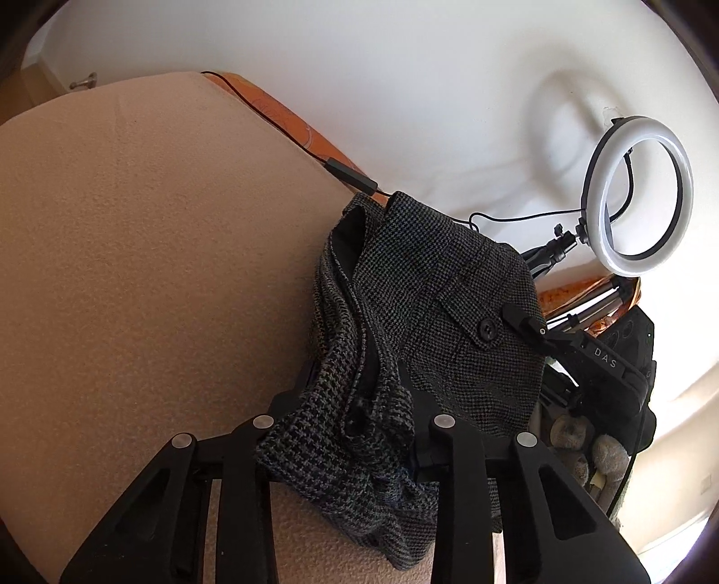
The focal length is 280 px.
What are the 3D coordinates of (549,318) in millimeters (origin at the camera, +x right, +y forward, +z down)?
(353, 411, 36)

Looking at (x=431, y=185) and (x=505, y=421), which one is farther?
(x=431, y=185)

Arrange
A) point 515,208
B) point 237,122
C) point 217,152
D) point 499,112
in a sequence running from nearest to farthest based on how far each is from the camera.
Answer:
point 217,152, point 237,122, point 499,112, point 515,208

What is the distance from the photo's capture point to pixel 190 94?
0.183m

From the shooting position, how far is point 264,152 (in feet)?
0.723

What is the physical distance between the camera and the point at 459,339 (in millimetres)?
139

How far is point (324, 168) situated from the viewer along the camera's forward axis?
28.8cm

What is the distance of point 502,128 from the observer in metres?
0.279

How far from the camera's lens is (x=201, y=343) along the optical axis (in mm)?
114

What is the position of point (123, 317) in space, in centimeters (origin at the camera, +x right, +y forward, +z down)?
(-10.0, 8.9, 0.8)

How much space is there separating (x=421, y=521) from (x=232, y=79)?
0.478m

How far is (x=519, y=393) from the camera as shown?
0.125 meters

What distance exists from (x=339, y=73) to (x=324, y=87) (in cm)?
2.9

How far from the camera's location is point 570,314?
393 mm

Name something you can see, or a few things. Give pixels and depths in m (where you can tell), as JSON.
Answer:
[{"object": "pants", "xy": [431, 314], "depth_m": 0.144}, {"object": "beige blanket", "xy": [157, 269], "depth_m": 0.111}, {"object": "ring light", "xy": [637, 197]}]

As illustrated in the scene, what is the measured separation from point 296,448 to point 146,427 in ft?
0.221

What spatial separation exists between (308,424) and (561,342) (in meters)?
0.134

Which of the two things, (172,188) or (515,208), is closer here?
(172,188)
